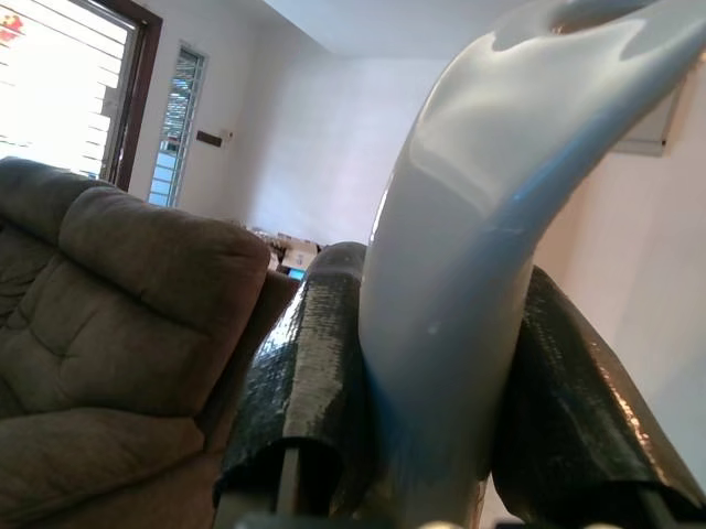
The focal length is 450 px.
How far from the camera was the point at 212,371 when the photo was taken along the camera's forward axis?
0.845 m

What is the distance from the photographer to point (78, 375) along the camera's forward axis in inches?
33.49

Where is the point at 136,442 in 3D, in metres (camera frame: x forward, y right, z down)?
(0.796, -0.386, 0.329)

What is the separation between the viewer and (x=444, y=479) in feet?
0.204

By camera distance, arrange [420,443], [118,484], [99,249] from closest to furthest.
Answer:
[420,443]
[118,484]
[99,249]

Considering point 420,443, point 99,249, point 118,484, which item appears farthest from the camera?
point 99,249

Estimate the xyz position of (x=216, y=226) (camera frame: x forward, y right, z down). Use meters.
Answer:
(0.885, -0.268, -0.064)

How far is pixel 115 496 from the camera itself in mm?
770

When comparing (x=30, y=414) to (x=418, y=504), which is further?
(x=30, y=414)

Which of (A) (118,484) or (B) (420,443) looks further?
(A) (118,484)

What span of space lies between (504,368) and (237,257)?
0.844 meters

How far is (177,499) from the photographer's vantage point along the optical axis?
2.672 feet

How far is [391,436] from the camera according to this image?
6.0cm

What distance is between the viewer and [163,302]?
2.826 ft

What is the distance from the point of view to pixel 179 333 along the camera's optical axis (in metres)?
0.848

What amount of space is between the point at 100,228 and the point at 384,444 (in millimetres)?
1079

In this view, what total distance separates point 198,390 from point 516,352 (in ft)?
2.872

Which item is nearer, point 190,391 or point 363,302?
point 363,302

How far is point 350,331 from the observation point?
0.212ft

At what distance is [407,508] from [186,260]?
85.2 cm

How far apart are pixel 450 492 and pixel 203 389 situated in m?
0.862

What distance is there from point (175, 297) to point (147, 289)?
6.4cm

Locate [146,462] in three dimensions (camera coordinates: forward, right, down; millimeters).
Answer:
(789, -365, 361)
